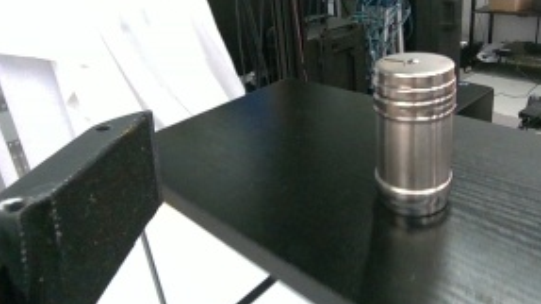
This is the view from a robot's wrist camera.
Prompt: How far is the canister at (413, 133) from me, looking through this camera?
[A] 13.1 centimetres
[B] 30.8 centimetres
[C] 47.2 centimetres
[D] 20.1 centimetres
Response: [D]

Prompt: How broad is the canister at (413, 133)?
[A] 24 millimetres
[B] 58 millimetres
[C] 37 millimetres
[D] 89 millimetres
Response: [C]

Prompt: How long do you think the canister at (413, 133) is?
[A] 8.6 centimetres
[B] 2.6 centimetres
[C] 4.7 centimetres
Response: [A]

